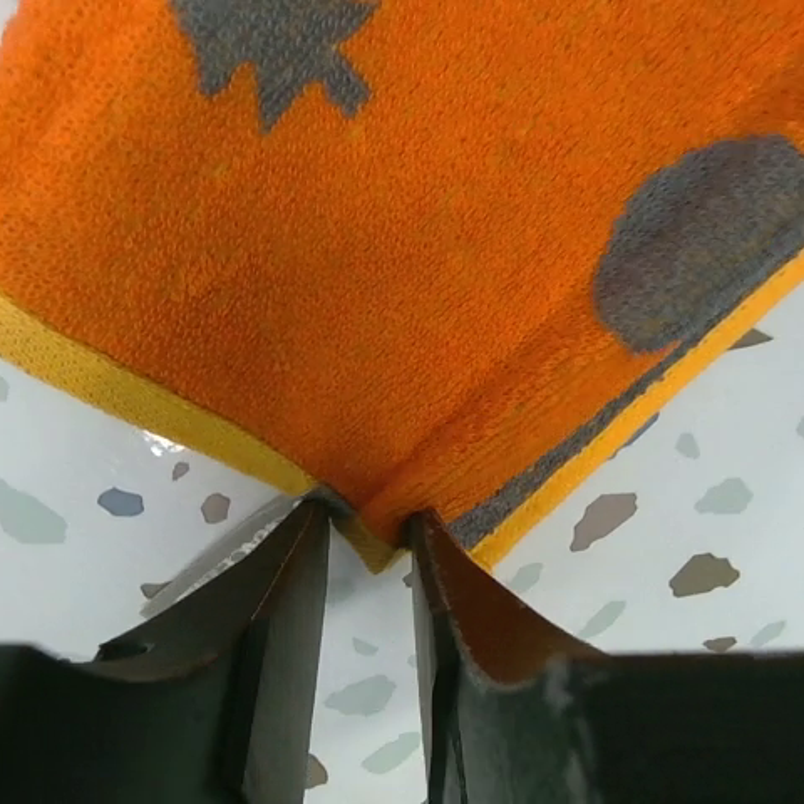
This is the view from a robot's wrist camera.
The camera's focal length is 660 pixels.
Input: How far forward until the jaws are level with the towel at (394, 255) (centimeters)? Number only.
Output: 2.8
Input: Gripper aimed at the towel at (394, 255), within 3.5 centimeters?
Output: nope
